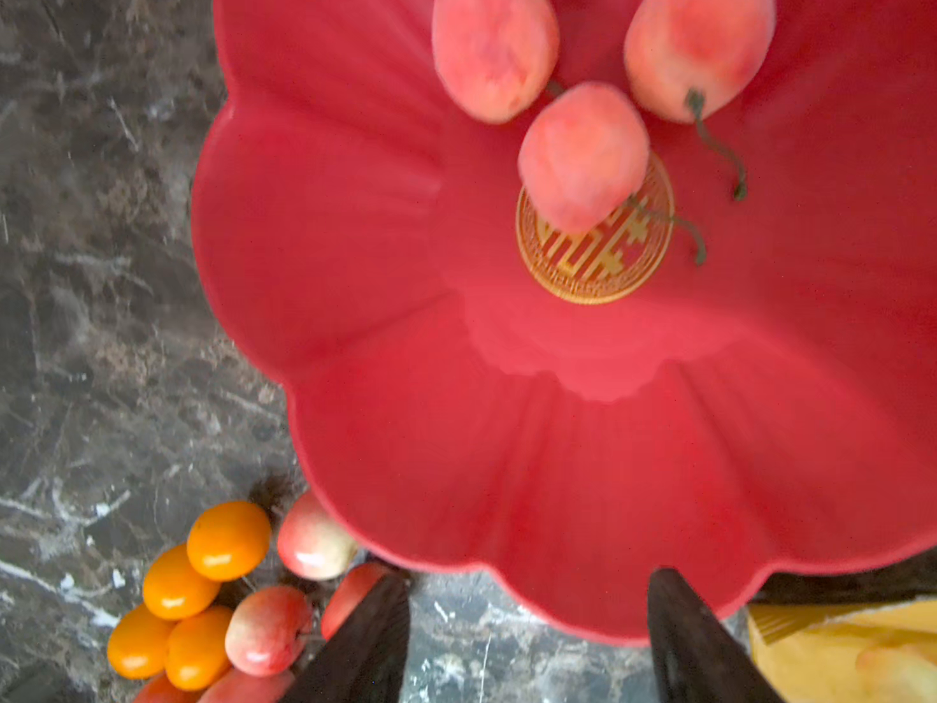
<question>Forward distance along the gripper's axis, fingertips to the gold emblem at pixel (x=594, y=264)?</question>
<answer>Approximately 10.2 cm.</answer>
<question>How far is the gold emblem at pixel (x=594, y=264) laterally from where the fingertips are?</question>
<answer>Right by 2.5 cm.</answer>
